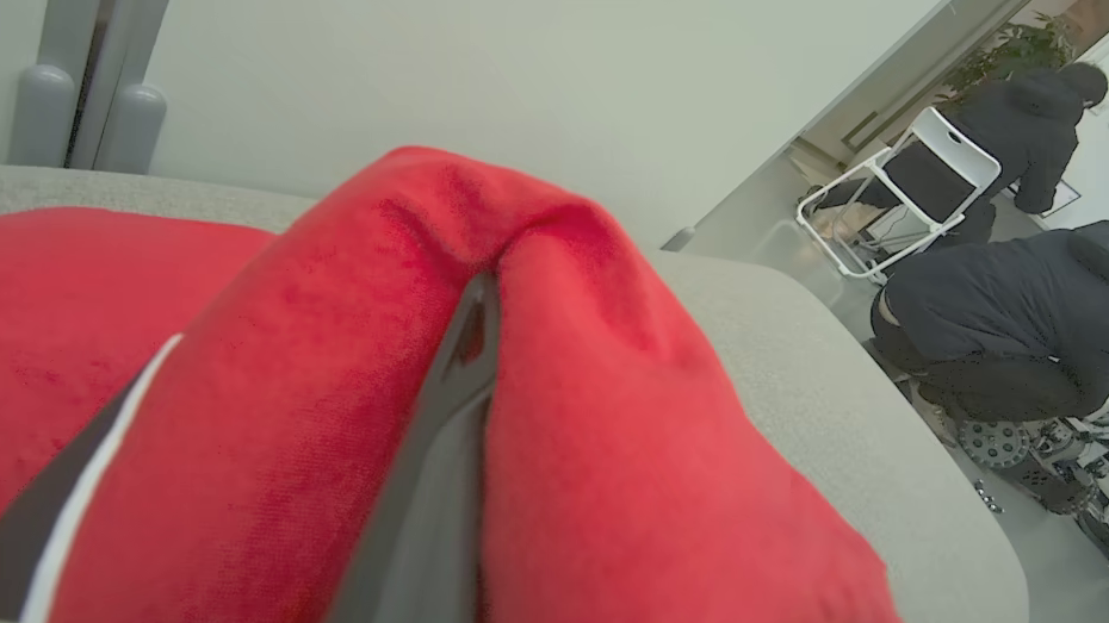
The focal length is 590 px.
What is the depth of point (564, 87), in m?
0.727
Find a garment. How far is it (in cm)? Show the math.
Location: (1039, 306)
Edges: (1017, 241), (1048, 416)
Size in pixels = sqrt((1048 - 1017)^2 + (416 - 241)^2) = 178 px
Actual size: about 49.1 cm
Distance = focal length * actual size / size in pixels = 590 * 49.1 / 178 = 162.7 cm
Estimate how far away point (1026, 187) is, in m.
2.275
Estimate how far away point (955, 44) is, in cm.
350.1
